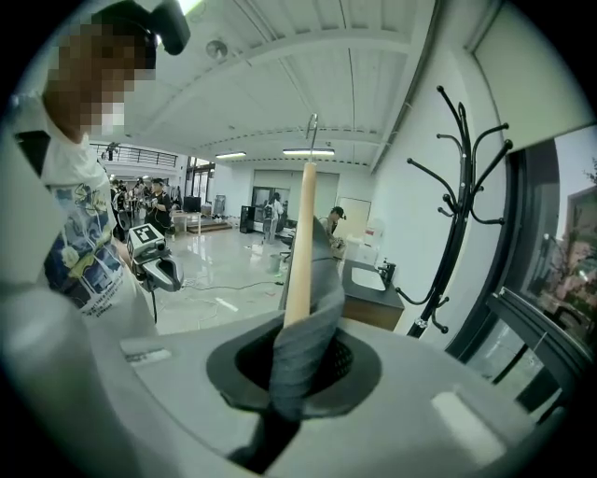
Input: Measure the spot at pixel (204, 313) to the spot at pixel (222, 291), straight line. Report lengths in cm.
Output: about 44.7cm
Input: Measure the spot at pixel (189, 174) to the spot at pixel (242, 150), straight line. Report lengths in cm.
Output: about 333.9cm
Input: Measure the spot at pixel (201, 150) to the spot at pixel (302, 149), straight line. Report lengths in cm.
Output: about 349.7cm
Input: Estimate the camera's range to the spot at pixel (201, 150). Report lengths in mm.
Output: about 3600mm
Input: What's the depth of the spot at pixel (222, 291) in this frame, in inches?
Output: about 68.4in
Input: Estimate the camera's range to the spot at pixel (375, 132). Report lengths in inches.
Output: about 81.6in
